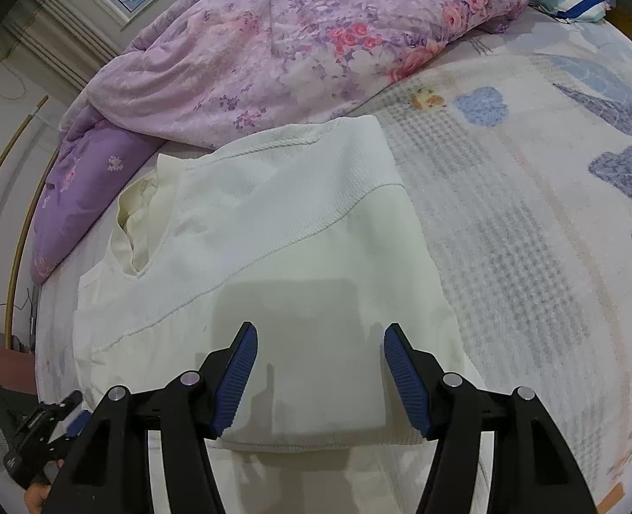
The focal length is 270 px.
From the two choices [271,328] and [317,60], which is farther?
[317,60]

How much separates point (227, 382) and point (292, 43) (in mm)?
323

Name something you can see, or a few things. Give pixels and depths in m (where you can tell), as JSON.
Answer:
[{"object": "cream garment", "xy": [275, 239], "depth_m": 0.190}, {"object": "pale bedsheet", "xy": [533, 239], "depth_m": 0.143}, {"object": "floral pink quilt", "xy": [297, 45], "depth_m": 0.227}, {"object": "purple pillow", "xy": [82, 183]}]

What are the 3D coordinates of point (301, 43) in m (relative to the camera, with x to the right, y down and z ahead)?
(-0.016, -0.237, 0.225)

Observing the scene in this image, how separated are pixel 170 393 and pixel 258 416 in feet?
0.312

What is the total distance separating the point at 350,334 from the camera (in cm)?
14.2

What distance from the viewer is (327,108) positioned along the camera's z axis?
24.5cm

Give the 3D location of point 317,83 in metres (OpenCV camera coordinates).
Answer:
(0.001, -0.177, 0.230)

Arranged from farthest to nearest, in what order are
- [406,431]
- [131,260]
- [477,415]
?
[131,260]
[406,431]
[477,415]

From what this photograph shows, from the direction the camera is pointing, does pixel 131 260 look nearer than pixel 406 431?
No

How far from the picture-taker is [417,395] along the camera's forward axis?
0.246 feet

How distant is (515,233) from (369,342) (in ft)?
0.428

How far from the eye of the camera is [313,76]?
22.7cm

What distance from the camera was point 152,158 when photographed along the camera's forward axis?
386 mm

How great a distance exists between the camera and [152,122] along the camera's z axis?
1.057 feet

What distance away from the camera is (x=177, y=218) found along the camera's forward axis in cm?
26.0

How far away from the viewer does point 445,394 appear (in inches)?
2.70

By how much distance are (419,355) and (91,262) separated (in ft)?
1.842
